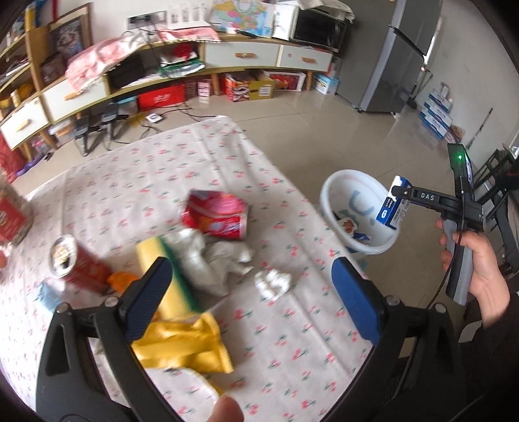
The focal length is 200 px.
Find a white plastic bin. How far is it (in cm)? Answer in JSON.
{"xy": [352, 194], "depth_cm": 43.8}
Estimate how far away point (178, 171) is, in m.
0.313
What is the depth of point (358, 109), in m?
1.312
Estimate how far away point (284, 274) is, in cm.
22.5
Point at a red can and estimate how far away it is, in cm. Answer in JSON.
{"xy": [219, 214], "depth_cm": 24.5}
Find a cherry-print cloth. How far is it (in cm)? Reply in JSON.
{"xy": [298, 351], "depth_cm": 18.3}
